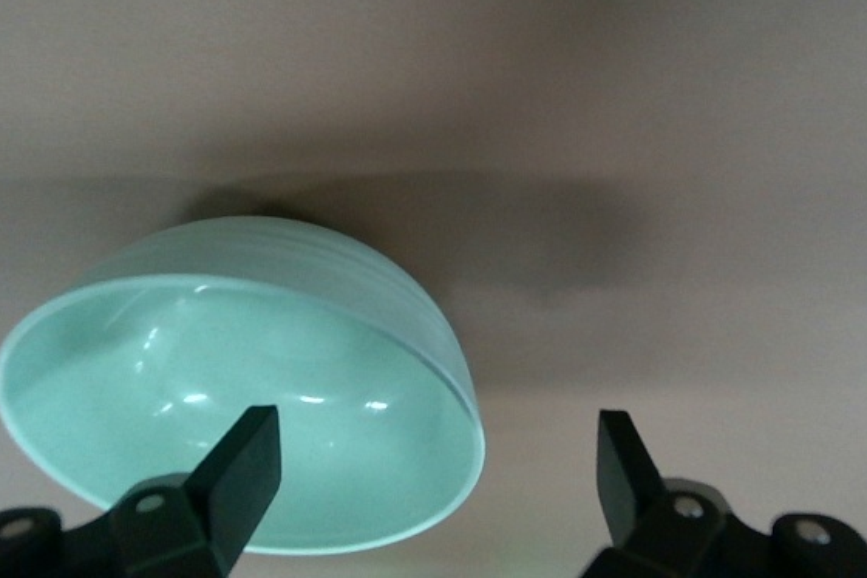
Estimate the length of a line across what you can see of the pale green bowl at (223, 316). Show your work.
Actual size ≈ 12.0 cm
Edges: (30, 313), (482, 447)
Size in pixels = sqrt((482 - 30)^2 + (447 - 313)^2) = 471 px
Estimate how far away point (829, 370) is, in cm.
23.4
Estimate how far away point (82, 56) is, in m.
0.160
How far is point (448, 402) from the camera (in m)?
0.196
